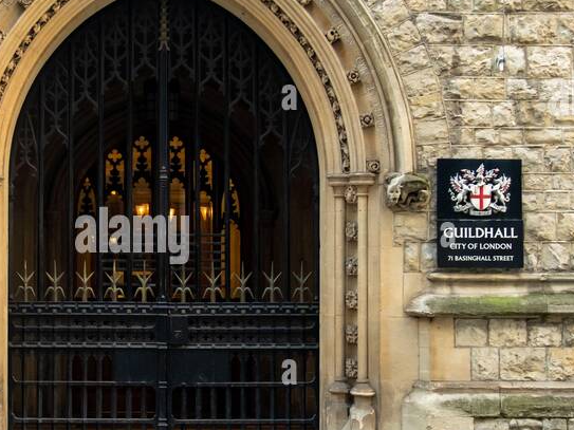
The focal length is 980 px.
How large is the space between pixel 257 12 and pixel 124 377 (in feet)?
11.8

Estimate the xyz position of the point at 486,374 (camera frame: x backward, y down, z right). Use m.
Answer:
(-8.79, 1.40, 1.71)

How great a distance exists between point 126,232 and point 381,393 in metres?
2.80

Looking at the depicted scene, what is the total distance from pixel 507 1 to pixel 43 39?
4.11 meters

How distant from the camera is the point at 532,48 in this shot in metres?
9.09

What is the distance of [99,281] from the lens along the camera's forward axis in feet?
29.8

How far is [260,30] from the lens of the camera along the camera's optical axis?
9259 millimetres

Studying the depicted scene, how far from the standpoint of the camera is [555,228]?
9.00 m

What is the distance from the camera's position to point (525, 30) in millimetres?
9088

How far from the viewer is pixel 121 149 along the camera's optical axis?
43.6 ft

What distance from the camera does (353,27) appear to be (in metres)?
8.92

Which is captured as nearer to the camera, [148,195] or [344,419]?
[344,419]

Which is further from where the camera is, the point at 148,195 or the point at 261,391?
the point at 148,195

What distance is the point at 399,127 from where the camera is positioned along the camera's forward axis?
8812 mm

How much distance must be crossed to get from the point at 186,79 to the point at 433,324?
3.32 m

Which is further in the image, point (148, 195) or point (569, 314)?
point (148, 195)

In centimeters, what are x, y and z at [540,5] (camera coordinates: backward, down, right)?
(-914, -181, 217)

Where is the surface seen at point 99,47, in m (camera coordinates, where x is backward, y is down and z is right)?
(-9.37, -1.62, -1.80)

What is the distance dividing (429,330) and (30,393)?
382cm

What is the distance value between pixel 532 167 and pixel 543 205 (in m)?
0.35

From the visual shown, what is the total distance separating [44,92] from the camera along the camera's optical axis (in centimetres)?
922
